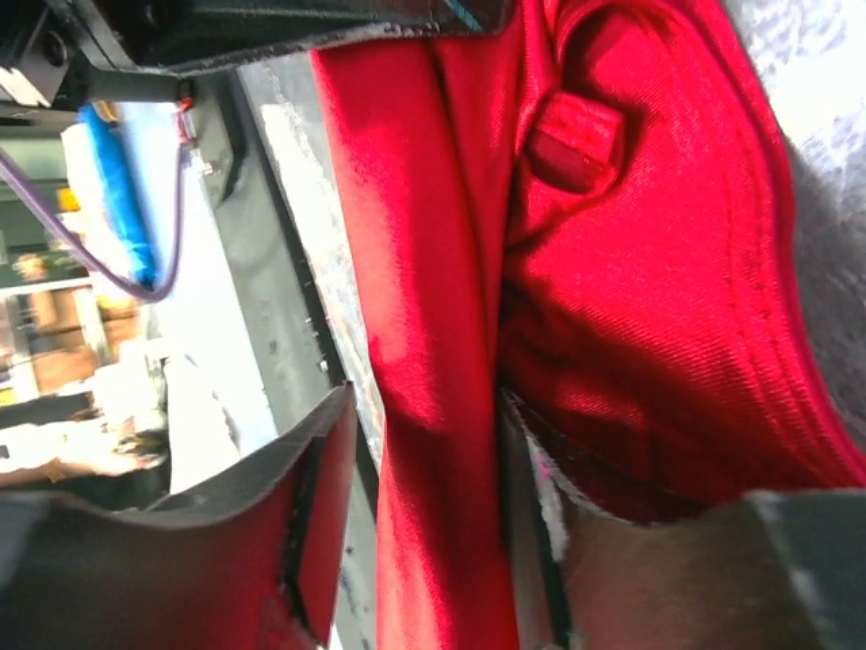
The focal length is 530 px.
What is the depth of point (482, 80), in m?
0.117
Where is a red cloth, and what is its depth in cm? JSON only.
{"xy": [566, 195], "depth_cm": 11.3}
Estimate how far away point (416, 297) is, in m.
0.122
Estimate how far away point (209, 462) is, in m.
0.549
